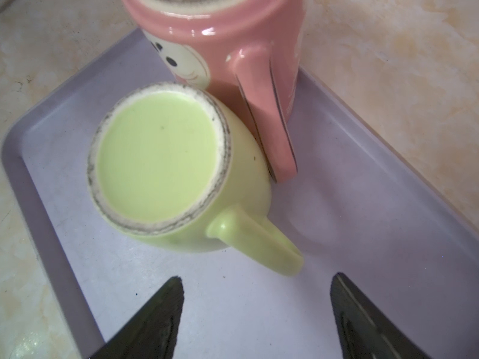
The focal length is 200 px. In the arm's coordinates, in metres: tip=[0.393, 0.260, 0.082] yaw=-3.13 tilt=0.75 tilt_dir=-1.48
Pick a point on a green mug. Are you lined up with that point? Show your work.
Green mug: pixel (157, 155)
Where the gripper would land if it went straight down: (264, 267)
Offset right in the picture ≈ -0.036 m
Offset up in the picture ≈ 0.049 m
Picture right, in the arm's axes = (cos(yaw), sin(yaw)) = (cos(-3.13), sin(-3.13)) = (-1.000, -0.012)
Picture up, in the arm's axes = (-sin(yaw), cos(yaw)) = (0.012, -1.000)
Move = offset right × picture right + offset up × picture up = -0.036 × (-1.000, -0.012) + 0.049 × (0.012, -1.000) = (0.037, -0.049) m
New position = tip + move = (0.393, 0.260) + (0.037, -0.049) = (0.430, 0.211) m
Distance to move = √(0.037² + (-0.049)²) = 0.061 m
Lined up (within 0.02 m)? 0.061 ≥ 0.02, so no
